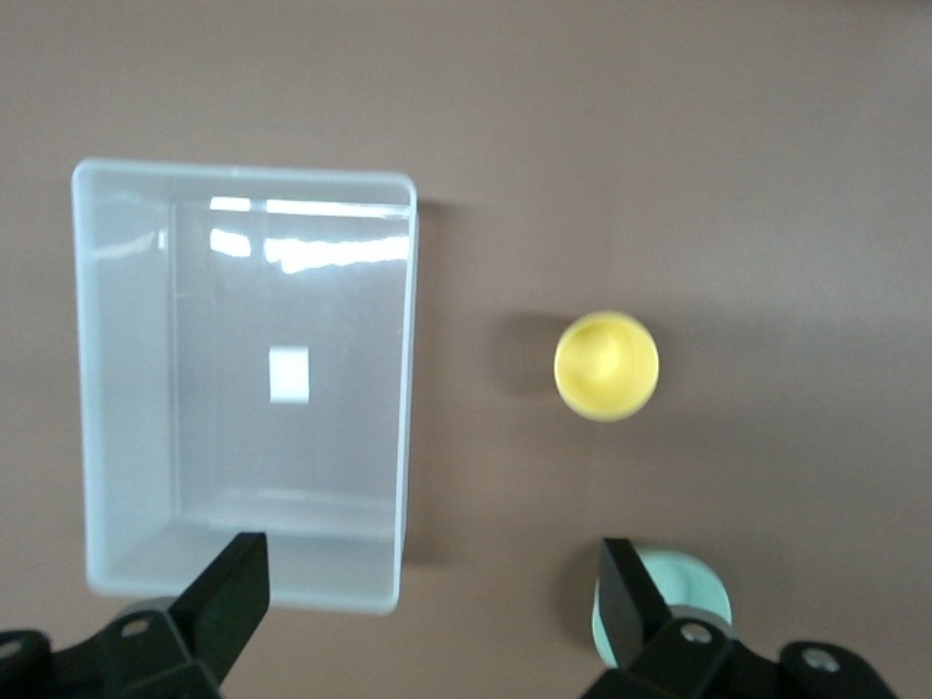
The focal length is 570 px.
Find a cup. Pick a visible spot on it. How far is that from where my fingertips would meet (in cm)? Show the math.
Where the fingertips would meet: pixel (435, 569), depth ≈ 16.4 cm
Cup: pixel (606, 366), depth ≈ 48.9 cm
Forward = object depth − fingertip depth = 48.9 − 16.4 = 32.5 cm
Right of the fingertips ≈ 12.8 cm
Down from the fingertips ≈ -5.3 cm
Total distance = √(forward² + right² + down²) = √(32.5² + 12.8² + (-5.3)²) = 35.3 cm
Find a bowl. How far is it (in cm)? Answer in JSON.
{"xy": [699, 590], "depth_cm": 50.9}
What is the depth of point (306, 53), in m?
0.471
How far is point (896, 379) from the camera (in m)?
0.494
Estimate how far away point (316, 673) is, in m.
0.544
